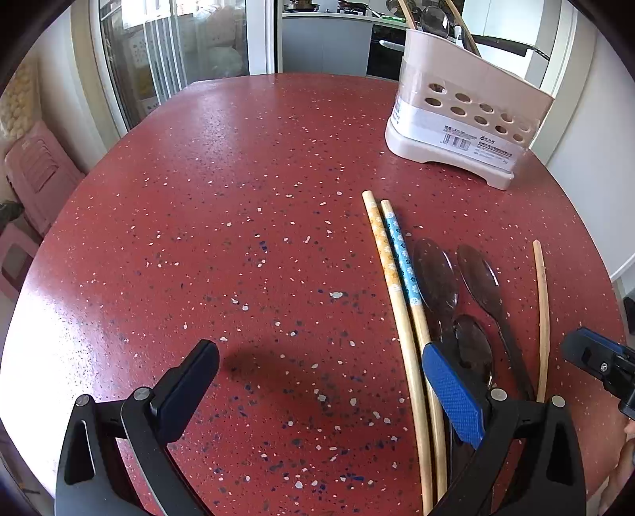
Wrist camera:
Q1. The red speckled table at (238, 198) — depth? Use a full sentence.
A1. From where the picture was taken, the red speckled table at (238, 198) is about 0.176 m away.

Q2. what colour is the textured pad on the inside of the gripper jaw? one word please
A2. blue

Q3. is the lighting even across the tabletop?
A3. no, there's a bright glare on the left side of the tabletop.

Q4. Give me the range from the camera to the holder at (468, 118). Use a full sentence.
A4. The holder at (468, 118) is at a depth of 0.160 m.

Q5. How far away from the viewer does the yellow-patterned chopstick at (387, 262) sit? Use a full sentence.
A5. Looking through the camera, the yellow-patterned chopstick at (387, 262) is about 0.143 m away.

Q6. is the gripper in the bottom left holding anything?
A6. no, its jaws are open and there's nothing between them.

